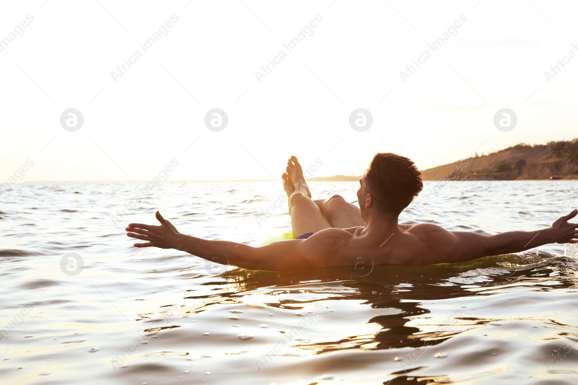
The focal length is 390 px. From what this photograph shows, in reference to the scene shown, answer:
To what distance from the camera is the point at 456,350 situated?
2.07 meters

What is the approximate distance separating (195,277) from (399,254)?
2.24 m

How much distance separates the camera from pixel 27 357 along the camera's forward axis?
2.21 meters

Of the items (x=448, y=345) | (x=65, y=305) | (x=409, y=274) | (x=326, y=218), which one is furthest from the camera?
(x=326, y=218)

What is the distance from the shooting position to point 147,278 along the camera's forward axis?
4.31 metres

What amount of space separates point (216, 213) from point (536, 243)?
861 centimetres

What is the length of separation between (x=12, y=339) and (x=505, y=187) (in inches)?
1325

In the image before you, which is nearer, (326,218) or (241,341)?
(241,341)

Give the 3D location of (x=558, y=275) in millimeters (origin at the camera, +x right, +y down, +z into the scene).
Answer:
(2623, 806, 3803)

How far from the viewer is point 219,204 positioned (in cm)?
1514

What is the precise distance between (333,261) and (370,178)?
969 mm

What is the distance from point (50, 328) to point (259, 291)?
162cm

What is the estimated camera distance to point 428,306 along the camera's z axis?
9.41 ft

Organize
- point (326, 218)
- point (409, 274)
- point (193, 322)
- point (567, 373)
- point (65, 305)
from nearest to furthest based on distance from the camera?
1. point (567, 373)
2. point (193, 322)
3. point (65, 305)
4. point (409, 274)
5. point (326, 218)

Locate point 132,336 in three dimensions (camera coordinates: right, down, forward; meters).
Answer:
(-1.00, 0.92, 2.48)

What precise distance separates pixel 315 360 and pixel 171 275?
2.82m

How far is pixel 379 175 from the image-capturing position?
3641 mm

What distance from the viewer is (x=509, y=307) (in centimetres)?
279

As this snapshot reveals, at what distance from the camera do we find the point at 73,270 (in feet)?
15.0

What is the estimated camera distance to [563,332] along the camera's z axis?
224 cm

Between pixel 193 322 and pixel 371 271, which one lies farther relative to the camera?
pixel 371 271

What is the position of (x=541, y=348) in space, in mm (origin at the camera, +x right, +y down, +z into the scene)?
(1323, 818, 2047)
